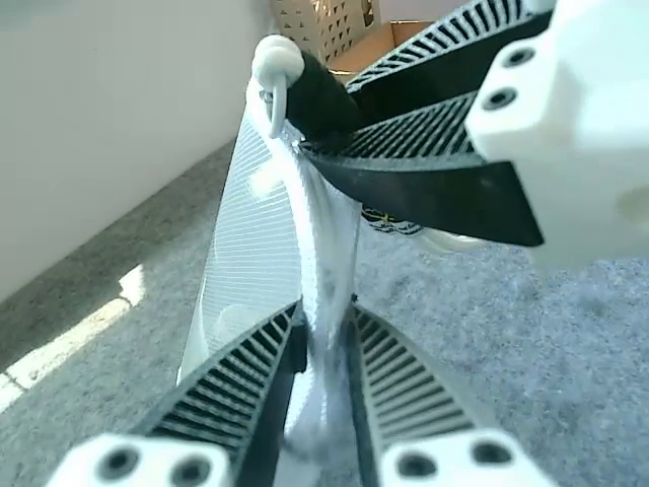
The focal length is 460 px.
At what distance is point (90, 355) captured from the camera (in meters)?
0.35

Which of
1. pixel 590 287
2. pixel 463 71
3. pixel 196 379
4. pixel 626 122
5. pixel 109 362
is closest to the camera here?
pixel 626 122

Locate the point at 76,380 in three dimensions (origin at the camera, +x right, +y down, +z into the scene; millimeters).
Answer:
(-179, 100, 332)

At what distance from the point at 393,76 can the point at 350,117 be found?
17mm

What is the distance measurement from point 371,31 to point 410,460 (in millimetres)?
660

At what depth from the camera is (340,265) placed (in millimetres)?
127

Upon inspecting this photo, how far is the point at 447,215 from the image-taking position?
0.308 ft

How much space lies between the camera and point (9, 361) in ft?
1.20

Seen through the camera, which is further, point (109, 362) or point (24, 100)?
point (24, 100)

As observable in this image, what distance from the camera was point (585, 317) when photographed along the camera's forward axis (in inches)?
10.81

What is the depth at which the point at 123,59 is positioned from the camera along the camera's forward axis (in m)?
0.46

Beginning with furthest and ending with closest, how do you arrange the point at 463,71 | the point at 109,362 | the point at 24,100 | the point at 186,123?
the point at 186,123
the point at 24,100
the point at 109,362
the point at 463,71

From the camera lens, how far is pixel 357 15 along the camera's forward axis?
2.000 feet

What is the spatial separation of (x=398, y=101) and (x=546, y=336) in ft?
0.65

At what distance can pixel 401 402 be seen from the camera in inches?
3.43

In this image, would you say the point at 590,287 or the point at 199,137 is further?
the point at 199,137

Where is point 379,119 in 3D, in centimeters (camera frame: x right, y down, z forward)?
(1.7, -3.8, 14.1)

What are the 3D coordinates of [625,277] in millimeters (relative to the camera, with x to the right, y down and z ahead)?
(190, 22, 290)

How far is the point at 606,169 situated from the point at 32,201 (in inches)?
18.92

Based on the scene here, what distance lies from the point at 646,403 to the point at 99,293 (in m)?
0.40

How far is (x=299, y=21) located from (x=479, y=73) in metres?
0.51

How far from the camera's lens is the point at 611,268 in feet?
0.98

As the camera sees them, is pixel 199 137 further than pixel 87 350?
Yes
